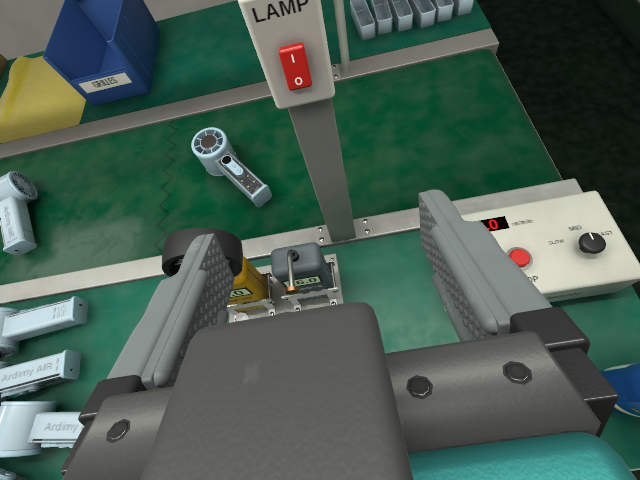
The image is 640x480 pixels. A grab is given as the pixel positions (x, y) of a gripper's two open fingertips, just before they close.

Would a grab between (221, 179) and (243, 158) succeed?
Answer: Yes

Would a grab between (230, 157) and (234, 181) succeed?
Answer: No

